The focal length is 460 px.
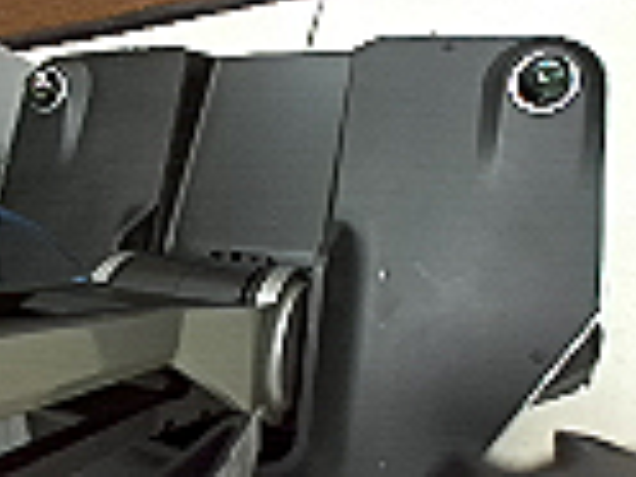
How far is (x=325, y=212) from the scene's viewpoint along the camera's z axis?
453 millimetres

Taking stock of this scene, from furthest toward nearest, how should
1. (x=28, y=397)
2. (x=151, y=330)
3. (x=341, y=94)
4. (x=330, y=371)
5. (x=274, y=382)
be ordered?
(x=341, y=94), (x=330, y=371), (x=274, y=382), (x=151, y=330), (x=28, y=397)

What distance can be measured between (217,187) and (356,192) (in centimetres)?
16.6

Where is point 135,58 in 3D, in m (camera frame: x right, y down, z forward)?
(-0.208, -0.206, 0.536)

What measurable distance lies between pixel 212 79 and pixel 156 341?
381mm

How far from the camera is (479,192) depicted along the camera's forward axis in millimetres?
394

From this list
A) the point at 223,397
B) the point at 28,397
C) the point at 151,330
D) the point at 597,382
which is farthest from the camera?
the point at 597,382

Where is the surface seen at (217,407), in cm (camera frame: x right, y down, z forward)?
(-6.5, 11.1, 30.6)

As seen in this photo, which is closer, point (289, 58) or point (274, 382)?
point (274, 382)

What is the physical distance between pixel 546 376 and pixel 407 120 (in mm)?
245

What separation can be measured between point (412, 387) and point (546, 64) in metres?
0.295

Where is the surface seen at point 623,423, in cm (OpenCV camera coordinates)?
(37.9, 23.0, 56.5)

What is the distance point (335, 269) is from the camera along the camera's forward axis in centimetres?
40.2

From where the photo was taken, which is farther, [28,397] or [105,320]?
[105,320]

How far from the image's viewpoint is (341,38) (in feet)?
2.412

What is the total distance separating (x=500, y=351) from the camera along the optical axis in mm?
365

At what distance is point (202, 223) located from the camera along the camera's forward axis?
0.498 m

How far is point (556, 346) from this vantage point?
1.166 feet

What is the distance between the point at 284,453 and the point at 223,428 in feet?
0.911

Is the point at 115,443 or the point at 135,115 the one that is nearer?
the point at 115,443

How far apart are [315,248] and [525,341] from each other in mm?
200

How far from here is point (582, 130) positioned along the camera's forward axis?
0.379 meters

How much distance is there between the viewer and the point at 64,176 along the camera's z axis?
1.746ft
